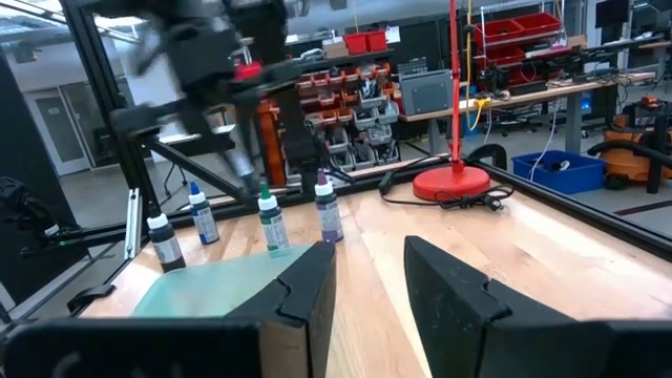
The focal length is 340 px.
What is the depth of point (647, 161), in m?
2.14
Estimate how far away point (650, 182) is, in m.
2.15
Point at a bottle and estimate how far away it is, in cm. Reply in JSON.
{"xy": [202, 213], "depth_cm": 60.3}
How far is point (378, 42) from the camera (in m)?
2.15
